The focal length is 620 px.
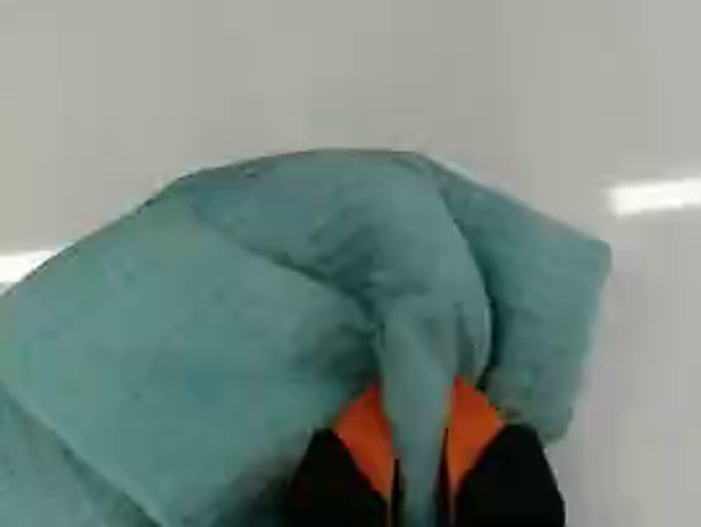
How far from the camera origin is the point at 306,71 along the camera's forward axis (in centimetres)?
24.8

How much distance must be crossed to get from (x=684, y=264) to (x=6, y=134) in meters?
0.253

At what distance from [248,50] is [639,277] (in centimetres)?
17.0

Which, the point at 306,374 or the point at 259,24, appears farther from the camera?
the point at 259,24

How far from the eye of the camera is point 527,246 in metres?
0.182

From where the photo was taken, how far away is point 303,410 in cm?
17.1

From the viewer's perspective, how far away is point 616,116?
229 millimetres

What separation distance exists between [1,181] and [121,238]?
8.1cm

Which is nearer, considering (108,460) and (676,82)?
(108,460)

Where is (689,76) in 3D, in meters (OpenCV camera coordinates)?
(0.130, -0.071, 0.231)

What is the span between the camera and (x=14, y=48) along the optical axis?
26.4 cm

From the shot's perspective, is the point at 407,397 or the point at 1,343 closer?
the point at 407,397

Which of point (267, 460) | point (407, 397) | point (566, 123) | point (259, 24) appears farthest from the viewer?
point (259, 24)

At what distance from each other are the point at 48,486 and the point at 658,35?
0.261m

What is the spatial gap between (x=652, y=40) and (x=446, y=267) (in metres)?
0.145

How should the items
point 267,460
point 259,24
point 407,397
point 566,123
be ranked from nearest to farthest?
point 407,397 < point 267,460 < point 566,123 < point 259,24

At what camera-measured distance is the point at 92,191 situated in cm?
23.9

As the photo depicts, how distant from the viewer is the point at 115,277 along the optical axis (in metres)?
0.188

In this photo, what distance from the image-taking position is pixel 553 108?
232 mm

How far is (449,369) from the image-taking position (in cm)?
14.9

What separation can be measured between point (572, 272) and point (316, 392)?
0.084m

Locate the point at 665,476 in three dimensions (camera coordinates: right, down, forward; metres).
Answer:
(0.100, 0.067, 0.184)

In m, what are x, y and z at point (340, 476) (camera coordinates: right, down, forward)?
(-0.002, 0.044, 0.128)
